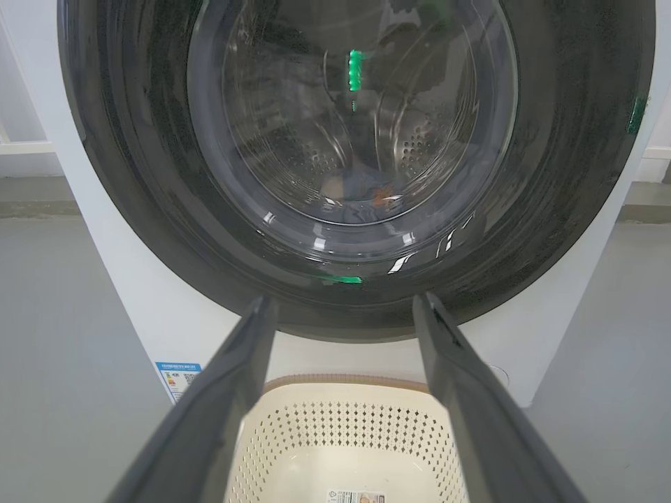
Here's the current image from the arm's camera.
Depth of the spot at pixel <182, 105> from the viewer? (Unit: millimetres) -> It's about 310 mm away.
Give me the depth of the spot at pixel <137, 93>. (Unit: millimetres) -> The camera is 288 mm from the spot at pixel <137, 93>.
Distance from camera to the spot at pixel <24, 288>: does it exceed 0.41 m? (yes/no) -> Yes
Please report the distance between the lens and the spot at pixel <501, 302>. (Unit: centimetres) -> About 35.4 cm from the camera.
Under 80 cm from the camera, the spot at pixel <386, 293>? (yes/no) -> Yes
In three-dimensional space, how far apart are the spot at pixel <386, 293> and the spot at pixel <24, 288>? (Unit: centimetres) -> Best guess: 95.3 cm.
